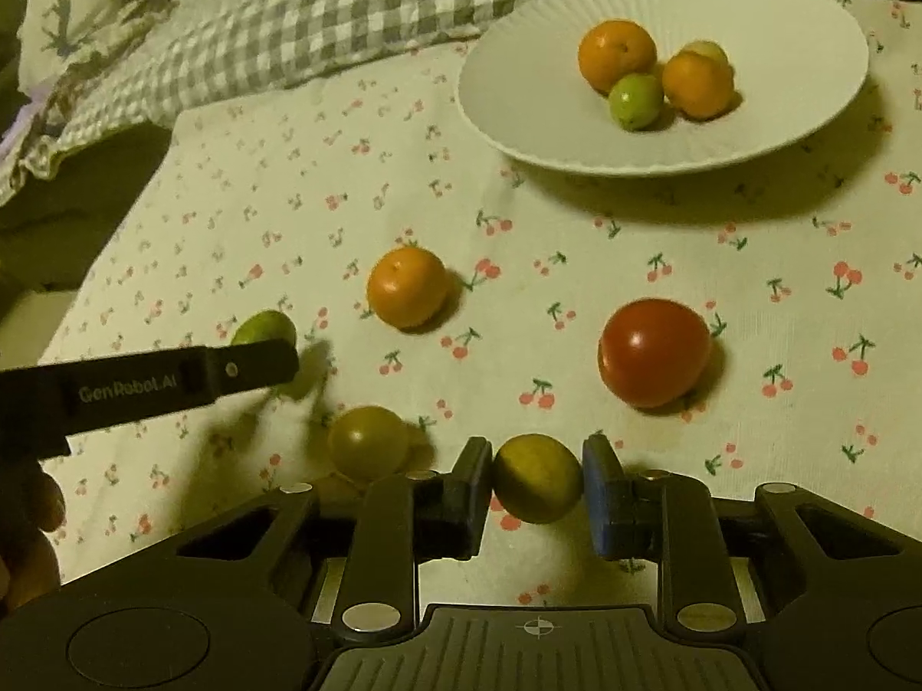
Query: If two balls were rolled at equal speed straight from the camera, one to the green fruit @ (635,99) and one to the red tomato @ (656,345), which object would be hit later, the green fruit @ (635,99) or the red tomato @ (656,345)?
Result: the green fruit
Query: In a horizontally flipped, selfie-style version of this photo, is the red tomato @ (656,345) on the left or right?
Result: left
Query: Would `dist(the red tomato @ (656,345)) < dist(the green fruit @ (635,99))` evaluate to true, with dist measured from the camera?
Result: yes
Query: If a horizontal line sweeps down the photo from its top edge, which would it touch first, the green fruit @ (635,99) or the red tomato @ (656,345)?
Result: the green fruit
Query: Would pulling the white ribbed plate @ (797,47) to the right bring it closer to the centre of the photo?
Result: no
